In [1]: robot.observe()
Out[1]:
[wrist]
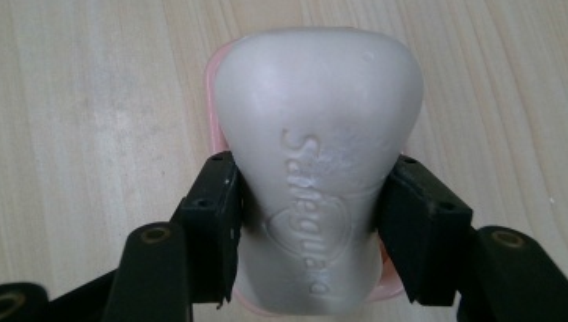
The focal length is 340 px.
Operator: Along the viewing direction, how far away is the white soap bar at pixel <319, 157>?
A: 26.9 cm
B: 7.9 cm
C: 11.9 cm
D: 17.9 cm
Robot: B
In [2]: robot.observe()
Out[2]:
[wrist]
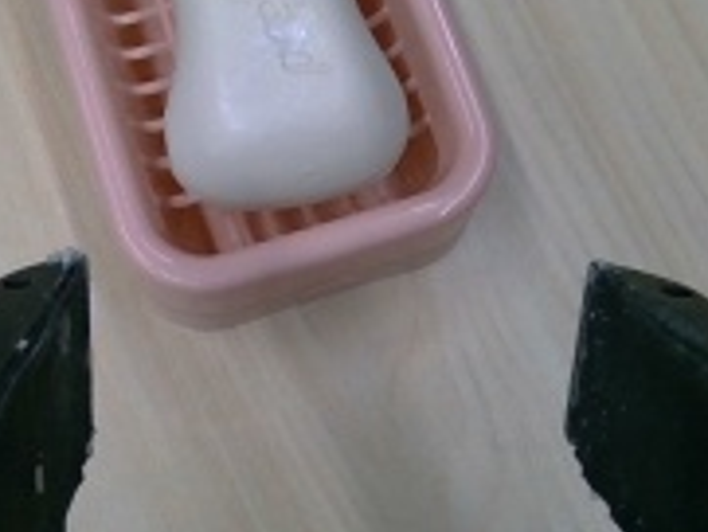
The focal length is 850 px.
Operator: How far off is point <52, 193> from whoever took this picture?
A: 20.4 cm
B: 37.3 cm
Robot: A
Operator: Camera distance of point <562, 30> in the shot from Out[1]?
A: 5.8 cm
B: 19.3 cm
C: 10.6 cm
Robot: B
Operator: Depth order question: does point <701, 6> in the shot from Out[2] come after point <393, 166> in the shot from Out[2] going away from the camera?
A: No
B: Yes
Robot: B
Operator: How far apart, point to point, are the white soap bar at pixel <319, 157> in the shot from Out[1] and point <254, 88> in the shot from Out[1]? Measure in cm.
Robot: 2.2 cm.
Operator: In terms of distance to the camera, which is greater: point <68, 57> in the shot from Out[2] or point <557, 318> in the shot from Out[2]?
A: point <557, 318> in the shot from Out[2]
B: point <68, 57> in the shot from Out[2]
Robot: A
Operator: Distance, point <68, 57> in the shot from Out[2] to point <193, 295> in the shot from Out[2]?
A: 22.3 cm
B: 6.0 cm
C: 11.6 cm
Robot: B
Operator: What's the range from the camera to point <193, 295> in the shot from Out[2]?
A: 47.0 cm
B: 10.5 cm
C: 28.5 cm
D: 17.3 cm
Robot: D
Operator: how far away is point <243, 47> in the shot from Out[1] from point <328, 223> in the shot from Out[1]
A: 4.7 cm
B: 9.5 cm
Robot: A
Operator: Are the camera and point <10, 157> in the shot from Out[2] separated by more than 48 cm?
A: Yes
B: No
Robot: B
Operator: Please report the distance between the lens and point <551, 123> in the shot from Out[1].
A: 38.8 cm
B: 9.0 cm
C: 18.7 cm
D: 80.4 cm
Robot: C
